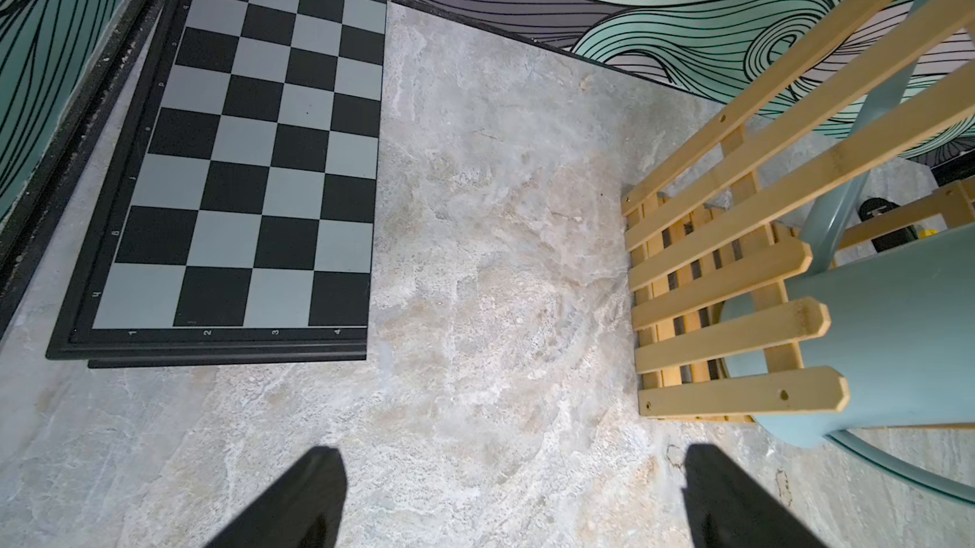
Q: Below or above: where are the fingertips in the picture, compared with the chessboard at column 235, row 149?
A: below
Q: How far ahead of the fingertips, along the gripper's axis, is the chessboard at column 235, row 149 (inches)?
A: 8.2 inches
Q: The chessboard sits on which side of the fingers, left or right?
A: left
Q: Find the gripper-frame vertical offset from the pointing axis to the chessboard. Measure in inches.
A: up by 0.8 inches
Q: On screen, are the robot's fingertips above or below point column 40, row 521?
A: above
